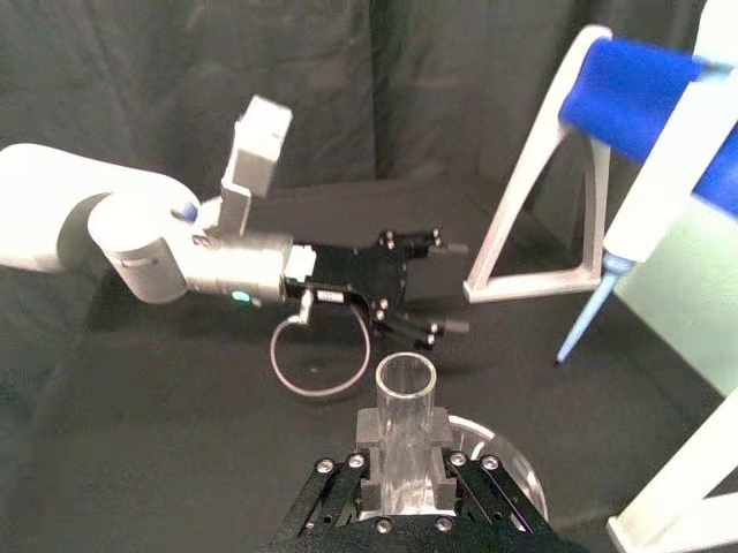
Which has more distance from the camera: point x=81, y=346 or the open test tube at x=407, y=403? Measured from the camera, the farther of the open test tube at x=407, y=403 and point x=81, y=346 is point x=81, y=346.
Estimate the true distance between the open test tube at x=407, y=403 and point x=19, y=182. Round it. The 3D distance between the open test tube at x=407, y=403 and point x=19, y=182 comes to 15 inches.
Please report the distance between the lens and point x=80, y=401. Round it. Point x=80, y=401 appears at a camera distance of 16 inches.
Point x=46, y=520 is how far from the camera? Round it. The camera depth at point x=46, y=520 is 13 inches.
